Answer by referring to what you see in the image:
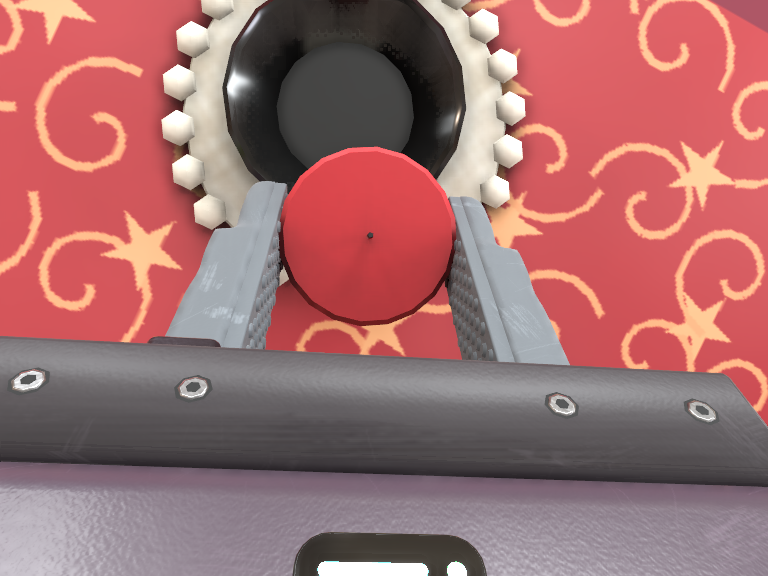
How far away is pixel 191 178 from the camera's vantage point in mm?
235

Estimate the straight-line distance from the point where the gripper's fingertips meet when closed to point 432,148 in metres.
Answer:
0.08

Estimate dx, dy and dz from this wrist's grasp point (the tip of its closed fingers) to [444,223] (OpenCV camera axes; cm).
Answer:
(2.2, 0.4, -2.1)

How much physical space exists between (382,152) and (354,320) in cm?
4.5

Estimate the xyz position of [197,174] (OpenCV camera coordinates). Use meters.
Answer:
(-0.083, -0.050, 0.235)

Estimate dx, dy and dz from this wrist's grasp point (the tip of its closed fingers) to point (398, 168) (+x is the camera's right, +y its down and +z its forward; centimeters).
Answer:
(0.9, -1.0, -2.3)

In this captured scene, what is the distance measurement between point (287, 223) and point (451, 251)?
4.4cm

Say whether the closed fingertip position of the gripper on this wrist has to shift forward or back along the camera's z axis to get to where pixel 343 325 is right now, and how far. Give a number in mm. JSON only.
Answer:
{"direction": "forward", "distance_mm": 89}

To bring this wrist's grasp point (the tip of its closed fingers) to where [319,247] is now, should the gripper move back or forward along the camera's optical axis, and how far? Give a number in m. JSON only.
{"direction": "back", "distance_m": 0.023}

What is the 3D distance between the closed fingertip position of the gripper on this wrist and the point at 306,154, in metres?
0.09

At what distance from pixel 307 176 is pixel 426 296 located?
0.146 ft

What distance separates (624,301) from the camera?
10.33 inches

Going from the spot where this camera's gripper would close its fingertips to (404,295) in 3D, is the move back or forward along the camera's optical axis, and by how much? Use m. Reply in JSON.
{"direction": "back", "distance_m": 0.021}

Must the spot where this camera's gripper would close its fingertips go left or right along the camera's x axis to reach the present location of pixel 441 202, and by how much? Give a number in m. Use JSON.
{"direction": "right", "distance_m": 0.021}

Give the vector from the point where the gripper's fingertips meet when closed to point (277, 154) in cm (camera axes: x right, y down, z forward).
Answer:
(-4.0, -3.6, 6.6)

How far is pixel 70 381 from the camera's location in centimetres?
6.9

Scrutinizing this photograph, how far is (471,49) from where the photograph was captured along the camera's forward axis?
0.805ft

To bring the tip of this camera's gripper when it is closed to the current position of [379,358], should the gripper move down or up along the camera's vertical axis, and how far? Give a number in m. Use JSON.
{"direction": "down", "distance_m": 0.032}

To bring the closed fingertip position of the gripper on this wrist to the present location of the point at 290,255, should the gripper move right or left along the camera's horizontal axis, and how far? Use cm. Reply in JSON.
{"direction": "left", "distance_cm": 1.9}

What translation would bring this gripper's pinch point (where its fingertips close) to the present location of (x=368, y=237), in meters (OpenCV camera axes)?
(0.002, 0.009, -0.029)
